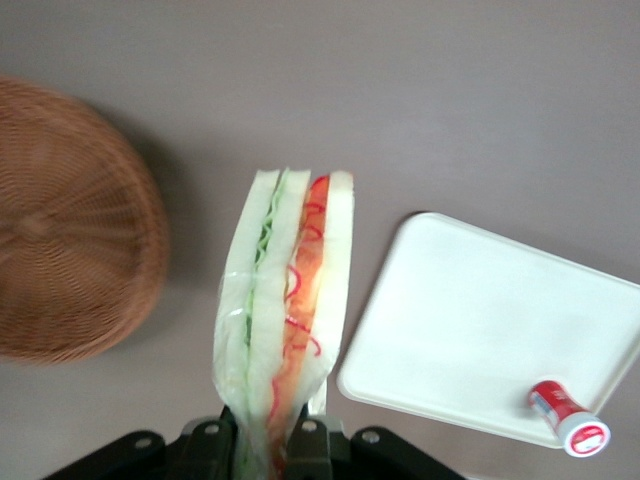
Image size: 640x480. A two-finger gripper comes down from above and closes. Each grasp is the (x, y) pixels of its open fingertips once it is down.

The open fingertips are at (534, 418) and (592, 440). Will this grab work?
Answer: Yes

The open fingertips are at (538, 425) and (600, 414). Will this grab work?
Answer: Yes

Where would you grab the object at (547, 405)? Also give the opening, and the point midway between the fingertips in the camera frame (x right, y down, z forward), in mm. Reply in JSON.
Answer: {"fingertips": [[544, 439], [593, 402]], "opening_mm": 74, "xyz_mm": [304, 218, 477]}

